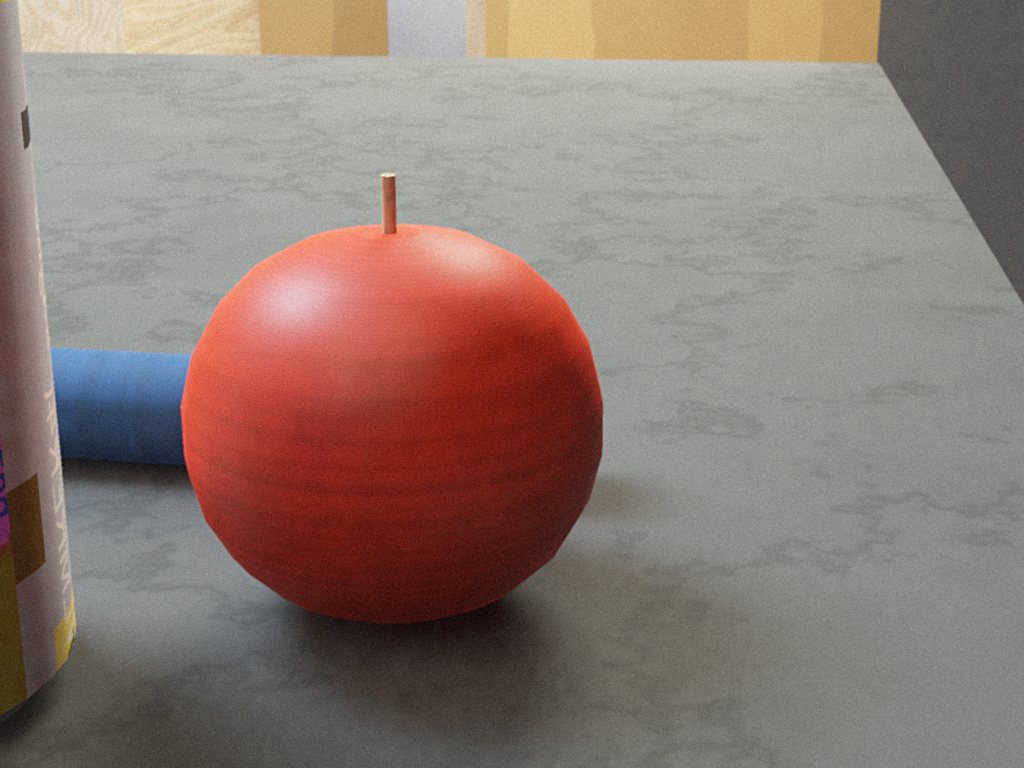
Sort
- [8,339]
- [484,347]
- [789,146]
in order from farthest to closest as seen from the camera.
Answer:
[789,146], [484,347], [8,339]

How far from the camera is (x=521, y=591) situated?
31.8 centimetres

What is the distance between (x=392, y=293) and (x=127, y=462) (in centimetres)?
12.8

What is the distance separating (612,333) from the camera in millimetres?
479

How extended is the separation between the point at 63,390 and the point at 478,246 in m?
0.122

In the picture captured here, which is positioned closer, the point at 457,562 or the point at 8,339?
the point at 8,339

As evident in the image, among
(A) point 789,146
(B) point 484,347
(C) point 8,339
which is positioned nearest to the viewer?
(C) point 8,339

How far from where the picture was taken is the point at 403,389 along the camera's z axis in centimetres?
26.8

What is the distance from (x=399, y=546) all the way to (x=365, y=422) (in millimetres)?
22

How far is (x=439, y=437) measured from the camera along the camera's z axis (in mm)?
269

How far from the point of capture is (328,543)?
27.4 cm

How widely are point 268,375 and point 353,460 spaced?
0.020m

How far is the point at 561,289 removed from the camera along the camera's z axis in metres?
0.525

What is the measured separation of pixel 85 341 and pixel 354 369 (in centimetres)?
22.6

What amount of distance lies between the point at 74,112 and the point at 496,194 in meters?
0.297

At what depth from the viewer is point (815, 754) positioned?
261mm

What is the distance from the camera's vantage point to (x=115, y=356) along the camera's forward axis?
37.4cm

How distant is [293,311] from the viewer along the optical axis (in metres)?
0.276

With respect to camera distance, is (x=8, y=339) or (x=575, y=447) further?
(x=575, y=447)

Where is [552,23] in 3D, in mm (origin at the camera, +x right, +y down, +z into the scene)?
(73, -650, 3050)

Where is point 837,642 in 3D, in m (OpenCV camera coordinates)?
(0.057, 0.045, 0.297)

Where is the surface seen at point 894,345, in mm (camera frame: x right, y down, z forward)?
(106, -11, 467)
